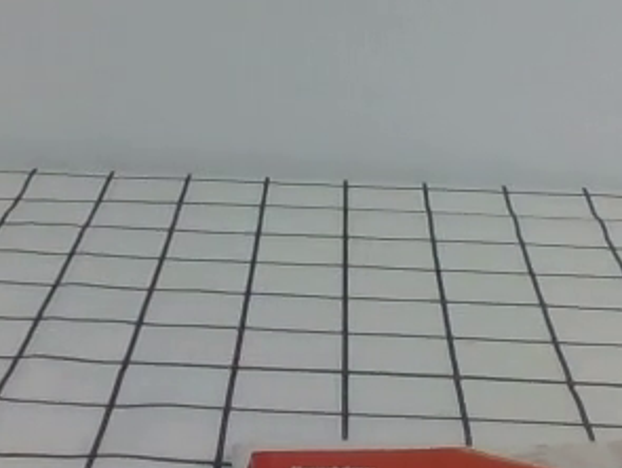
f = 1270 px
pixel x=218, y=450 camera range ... 48.9 cm.
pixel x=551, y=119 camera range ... 77.0 cm.
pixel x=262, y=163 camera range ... 78.5 cm.
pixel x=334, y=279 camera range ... 64.5 cm.
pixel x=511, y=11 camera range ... 74.0 cm.
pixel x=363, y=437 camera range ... 50.0 cm.
